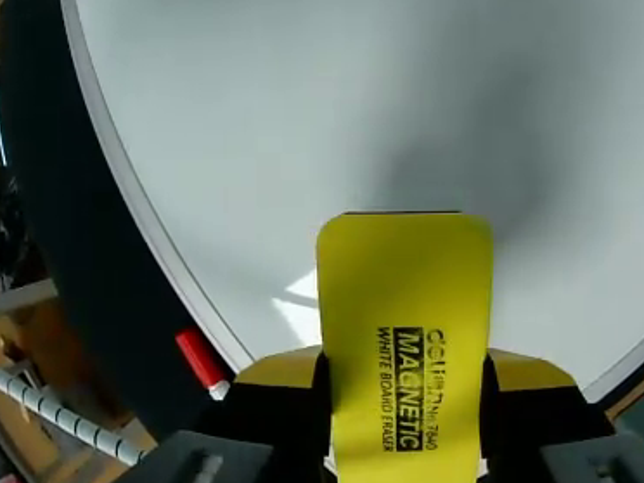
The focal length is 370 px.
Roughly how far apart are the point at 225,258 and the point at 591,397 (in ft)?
0.769

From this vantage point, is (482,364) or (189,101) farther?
(189,101)

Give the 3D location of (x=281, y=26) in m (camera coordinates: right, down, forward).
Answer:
(-0.027, -0.114, 0.173)

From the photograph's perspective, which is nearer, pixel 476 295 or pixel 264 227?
pixel 476 295

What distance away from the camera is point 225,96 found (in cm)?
18.5

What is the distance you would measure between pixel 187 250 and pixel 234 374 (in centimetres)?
8.1

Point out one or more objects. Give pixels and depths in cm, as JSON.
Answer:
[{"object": "whiteboard", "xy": [414, 32], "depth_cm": 15.9}, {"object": "flat yellow block", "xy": [405, 326], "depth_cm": 9.2}]

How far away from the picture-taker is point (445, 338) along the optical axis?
9.0 centimetres

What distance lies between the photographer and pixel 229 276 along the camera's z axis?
19.8cm

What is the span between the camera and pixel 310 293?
0.189 m

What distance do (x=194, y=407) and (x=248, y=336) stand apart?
84 millimetres

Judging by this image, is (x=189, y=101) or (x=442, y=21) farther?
(x=189, y=101)

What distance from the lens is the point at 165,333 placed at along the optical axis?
0.721 ft

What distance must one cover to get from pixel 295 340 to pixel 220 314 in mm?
46

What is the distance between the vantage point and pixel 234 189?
190 mm

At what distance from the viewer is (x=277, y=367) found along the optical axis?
0.094 meters

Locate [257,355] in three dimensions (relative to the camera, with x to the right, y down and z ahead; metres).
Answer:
(-0.040, 0.066, 0.203)

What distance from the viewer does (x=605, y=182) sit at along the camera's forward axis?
0.486 feet
